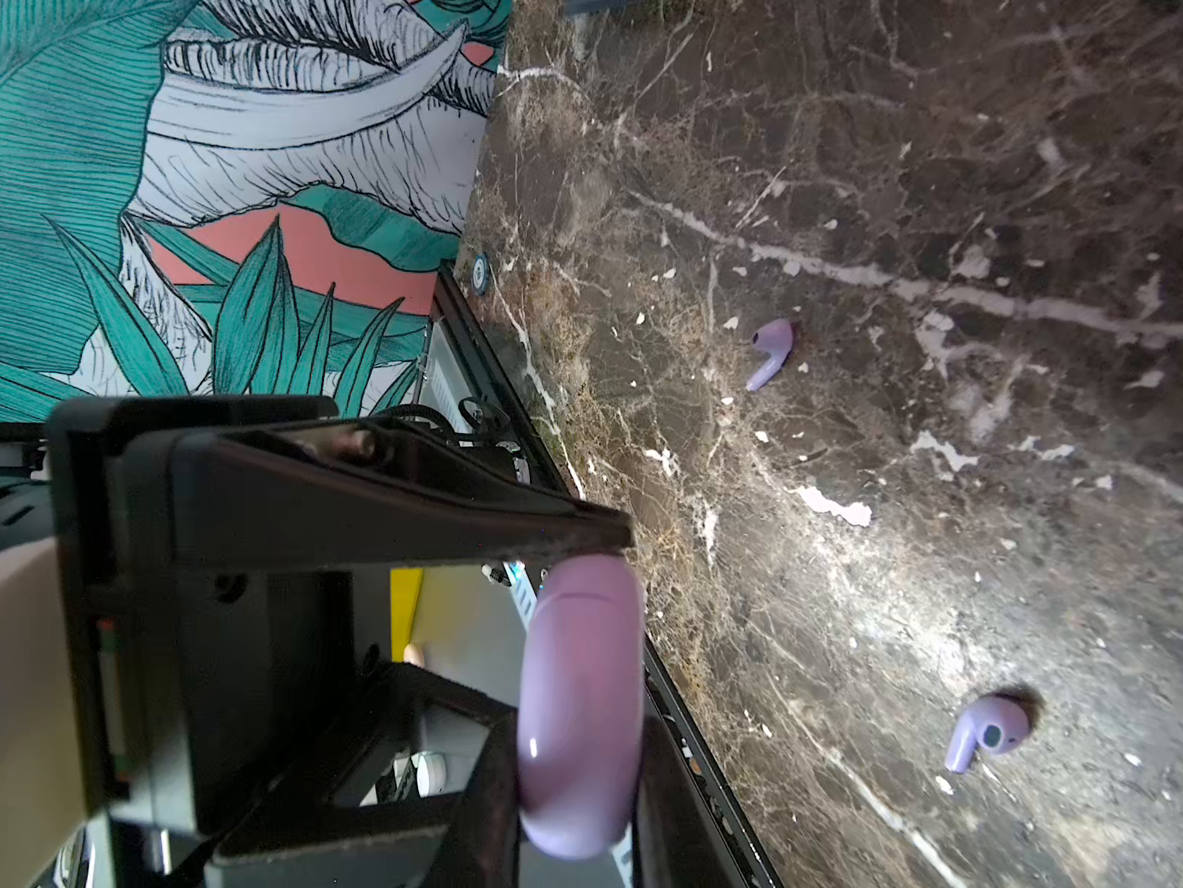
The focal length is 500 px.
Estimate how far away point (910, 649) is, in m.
0.182
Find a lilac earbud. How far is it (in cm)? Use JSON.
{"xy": [991, 726], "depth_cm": 15.0}
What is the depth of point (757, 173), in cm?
23.1
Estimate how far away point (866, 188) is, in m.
0.190
